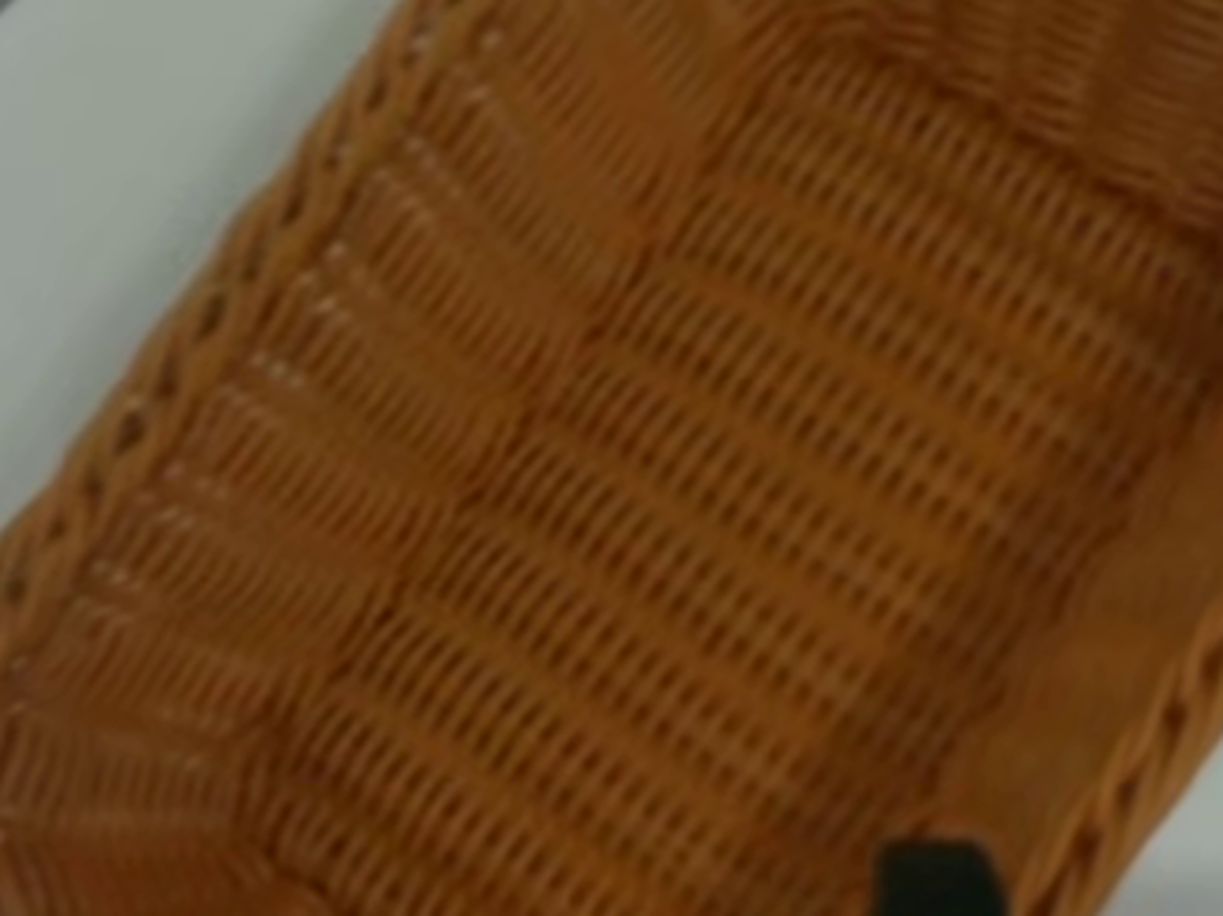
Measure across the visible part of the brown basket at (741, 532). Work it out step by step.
Actual size ≈ 21.3 cm
Edge pixels: (258, 192), (1136, 850)
Size in pixels = sqrt((1136 - 258)^2 + (850 - 192)^2) = 1097 px
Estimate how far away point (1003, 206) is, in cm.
46.6
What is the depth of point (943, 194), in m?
0.468
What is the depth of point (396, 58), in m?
0.390
